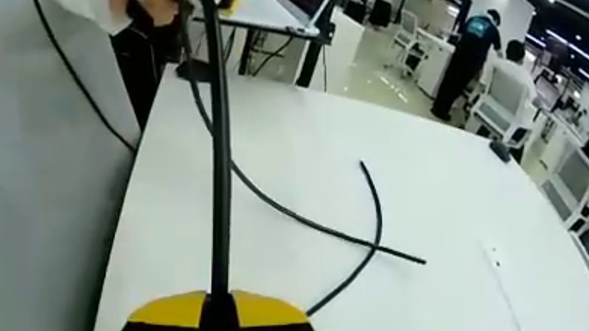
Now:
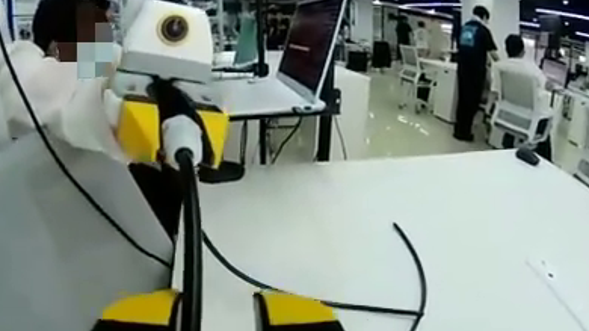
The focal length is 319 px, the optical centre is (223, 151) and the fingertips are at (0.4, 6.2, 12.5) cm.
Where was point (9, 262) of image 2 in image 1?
out of view
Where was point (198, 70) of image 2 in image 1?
out of view
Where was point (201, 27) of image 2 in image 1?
out of view
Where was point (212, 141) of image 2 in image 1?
out of view
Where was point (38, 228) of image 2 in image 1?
[13, 90]
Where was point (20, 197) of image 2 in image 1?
[0, 52]
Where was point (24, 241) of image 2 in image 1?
out of view
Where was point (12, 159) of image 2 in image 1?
[0, 11]
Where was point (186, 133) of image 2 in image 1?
out of view
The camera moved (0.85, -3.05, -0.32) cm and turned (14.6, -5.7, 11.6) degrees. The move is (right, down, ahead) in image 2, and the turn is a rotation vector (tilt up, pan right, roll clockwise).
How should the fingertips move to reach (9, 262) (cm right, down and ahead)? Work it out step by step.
Match in image 1: out of view, so can't triangulate
Depth ≈ 20.9 cm
Right of the camera ≈ -17.7 cm
Down from the camera ≈ 9.2 cm
Offset = (right, down, depth) - fingertips = (-17.7, 9.2, 20.9) - (0.4, 6.2, 12.5) = (-18.1, 3.0, 8.4) cm
Is that point where the fingertips would close? no
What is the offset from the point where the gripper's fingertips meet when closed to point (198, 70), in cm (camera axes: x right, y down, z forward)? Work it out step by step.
Match in image 1: out of view, so can't triangulate
Depth ≈ 25.2 cm
Right of the camera ≈ -2.0 cm
Down from the camera ≈ -6.6 cm
Offset = (right, down, depth) - fingertips = (-2.0, -6.6, 25.2) - (0.4, 6.2, 12.5) = (-2.4, -12.8, 12.7) cm
Is that point where the fingertips would close? no
